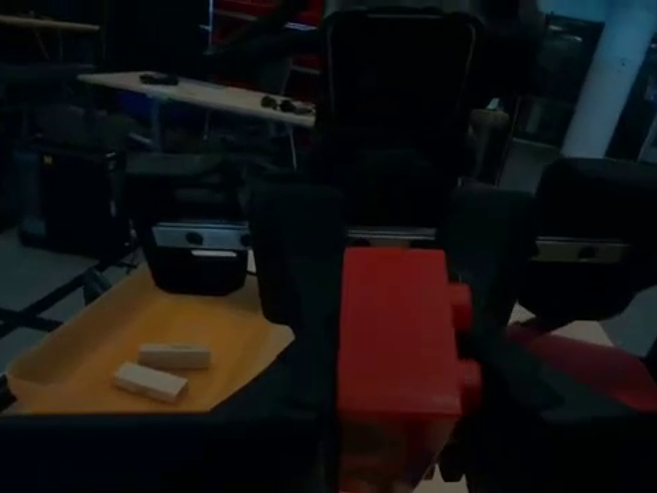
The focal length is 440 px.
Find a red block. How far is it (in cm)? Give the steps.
Location: (400, 371)
Endpoints: (338, 370), (460, 370)
Apparent size = 460 - 338 = 122 px
Real size ≈ 2.0 cm
Depth = focal length × real size / apparent size = 440 × 2.0 / 122 = 7.2 cm
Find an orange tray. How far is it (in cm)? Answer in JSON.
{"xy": [59, 375], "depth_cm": 44.3}
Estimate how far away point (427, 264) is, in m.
0.090
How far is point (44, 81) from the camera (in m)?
2.901
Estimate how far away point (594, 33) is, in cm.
384.5
